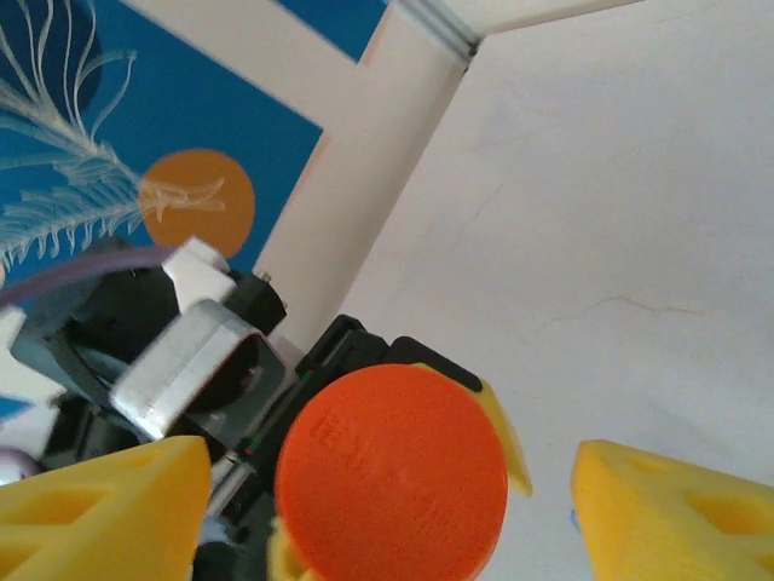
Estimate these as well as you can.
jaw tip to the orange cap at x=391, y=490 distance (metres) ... 0.008
